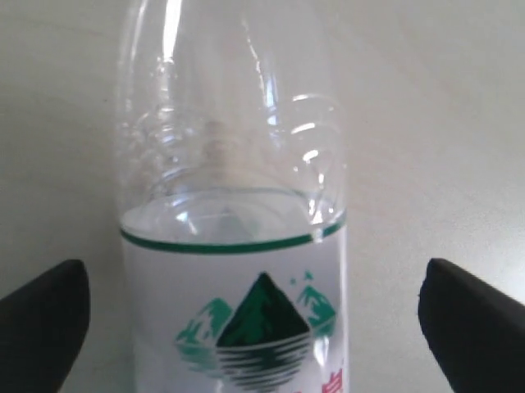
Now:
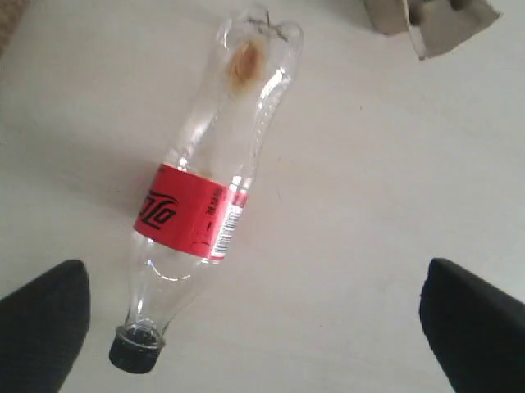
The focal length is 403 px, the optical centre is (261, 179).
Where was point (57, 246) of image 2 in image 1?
out of view
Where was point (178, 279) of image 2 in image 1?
out of view
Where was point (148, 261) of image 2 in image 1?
out of view
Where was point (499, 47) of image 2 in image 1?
out of view
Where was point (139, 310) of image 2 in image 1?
out of view
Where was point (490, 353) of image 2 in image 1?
on the gripper
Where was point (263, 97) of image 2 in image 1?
out of view
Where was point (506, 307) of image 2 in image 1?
on the gripper
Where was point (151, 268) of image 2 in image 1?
out of view
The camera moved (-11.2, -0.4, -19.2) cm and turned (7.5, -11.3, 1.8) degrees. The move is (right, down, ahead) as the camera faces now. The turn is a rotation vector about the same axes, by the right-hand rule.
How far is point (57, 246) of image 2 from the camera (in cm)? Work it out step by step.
Match in image 1: out of view, so can't triangulate
Depth by eye ≈ 28.1 cm
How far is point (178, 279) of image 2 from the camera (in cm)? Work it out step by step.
Match in image 1: out of view, so can't triangulate
Depth by eye ≈ 29.8 cm
